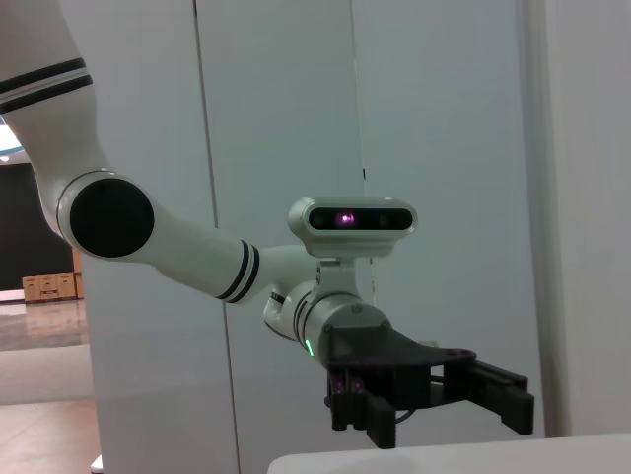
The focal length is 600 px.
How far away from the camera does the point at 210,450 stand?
156.0 cm

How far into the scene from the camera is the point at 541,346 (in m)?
1.42

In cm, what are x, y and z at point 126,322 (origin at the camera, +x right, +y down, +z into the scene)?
(-51.3, 21.8, 157.4)

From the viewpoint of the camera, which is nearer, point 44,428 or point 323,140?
point 323,140

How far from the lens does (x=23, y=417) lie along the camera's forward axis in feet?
9.29

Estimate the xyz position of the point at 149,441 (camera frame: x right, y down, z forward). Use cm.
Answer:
(-45.3, 53.0, 157.4)

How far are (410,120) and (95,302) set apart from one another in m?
0.94

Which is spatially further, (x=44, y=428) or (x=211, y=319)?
(x=44, y=428)

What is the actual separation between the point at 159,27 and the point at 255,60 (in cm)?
27.7

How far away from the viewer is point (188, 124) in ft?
5.23

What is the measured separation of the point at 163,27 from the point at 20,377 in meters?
2.71

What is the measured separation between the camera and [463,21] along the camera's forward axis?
141.3cm

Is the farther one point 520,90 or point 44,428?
point 44,428

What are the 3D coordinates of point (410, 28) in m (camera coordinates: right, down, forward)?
(0.212, -0.509, 1.449)

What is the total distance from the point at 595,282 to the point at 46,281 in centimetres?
614.6

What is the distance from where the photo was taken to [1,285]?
20.952 feet

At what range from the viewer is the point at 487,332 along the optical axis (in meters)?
1.43

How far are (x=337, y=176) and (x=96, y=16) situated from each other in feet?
2.55

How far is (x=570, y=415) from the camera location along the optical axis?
53.96 inches

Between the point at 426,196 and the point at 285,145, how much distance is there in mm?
387

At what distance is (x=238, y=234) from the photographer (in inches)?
62.23
